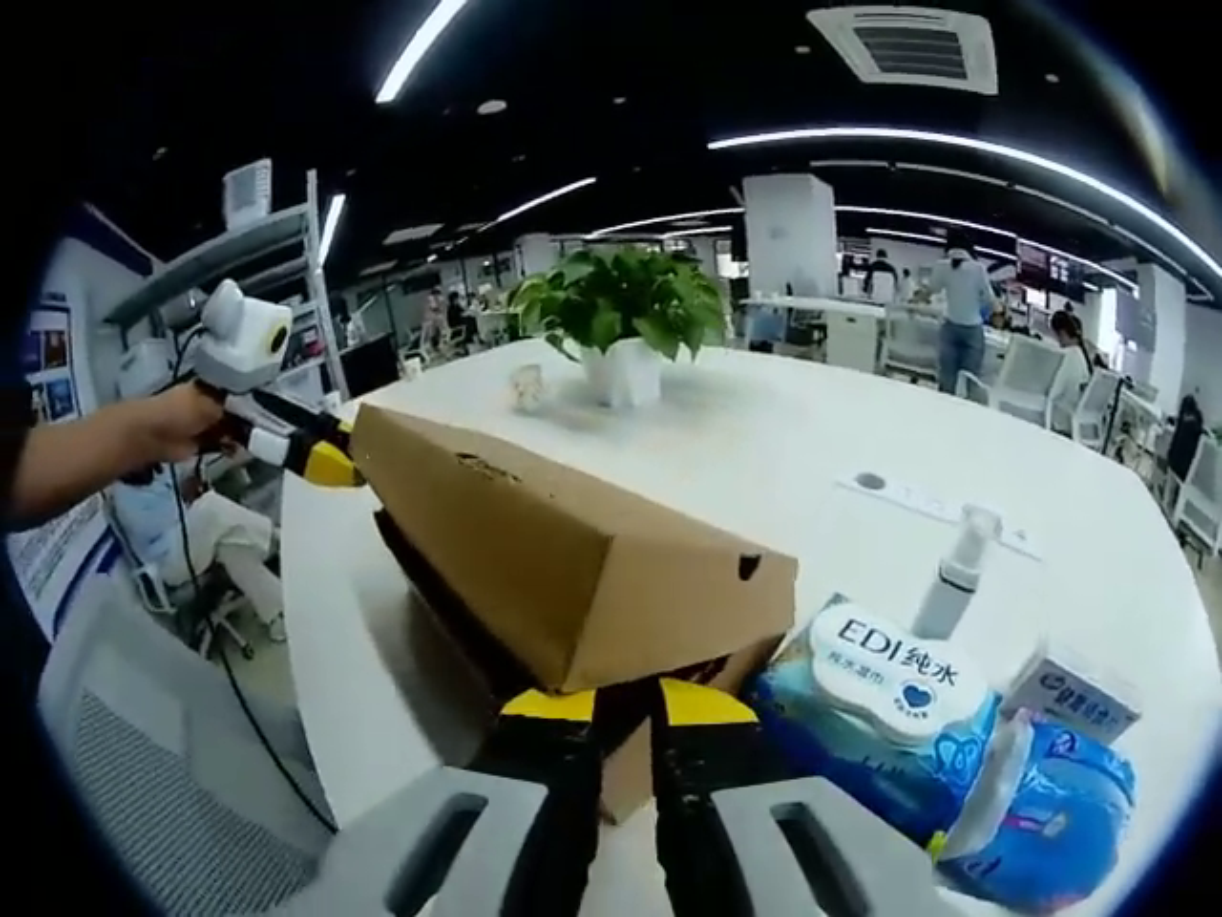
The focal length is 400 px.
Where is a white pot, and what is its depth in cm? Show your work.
Position in the image: (625, 373)
Opposite edges: (589, 381), (661, 366)
Span in the image = √((661 − 589)² + (381 − 366)²) = 74 px
Actual span ≈ 13.7 cm
Depth = focal length × actual span ÷ span in the image = 400 × 13.7 ÷ 74 = 74.1 cm
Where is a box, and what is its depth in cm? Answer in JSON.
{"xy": [604, 587], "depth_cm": 8.5}
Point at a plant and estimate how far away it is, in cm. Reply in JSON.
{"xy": [600, 300], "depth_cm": 58.8}
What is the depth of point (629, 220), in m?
5.093
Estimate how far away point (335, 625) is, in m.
0.296
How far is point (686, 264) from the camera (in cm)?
61.2
